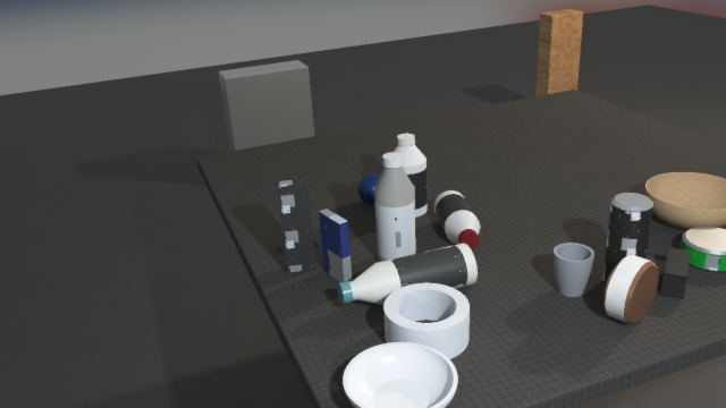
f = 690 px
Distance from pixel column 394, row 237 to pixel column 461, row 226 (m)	0.12
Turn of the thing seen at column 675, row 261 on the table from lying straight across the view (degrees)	64
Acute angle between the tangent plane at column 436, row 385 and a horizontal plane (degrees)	33
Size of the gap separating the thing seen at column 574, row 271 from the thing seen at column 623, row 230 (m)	0.02
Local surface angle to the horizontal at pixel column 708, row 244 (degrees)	2
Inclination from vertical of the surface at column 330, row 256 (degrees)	0
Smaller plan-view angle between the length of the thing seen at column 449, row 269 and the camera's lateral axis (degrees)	19
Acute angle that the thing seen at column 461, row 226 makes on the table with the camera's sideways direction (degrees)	83
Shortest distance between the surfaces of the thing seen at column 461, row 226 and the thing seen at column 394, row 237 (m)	0.06
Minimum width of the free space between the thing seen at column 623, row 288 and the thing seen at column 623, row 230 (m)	0.01
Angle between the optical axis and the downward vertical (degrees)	65
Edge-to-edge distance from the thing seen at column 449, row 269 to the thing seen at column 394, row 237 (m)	0.05
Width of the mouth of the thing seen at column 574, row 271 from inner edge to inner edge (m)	0.05
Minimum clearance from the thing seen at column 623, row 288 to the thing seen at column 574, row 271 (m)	0.04
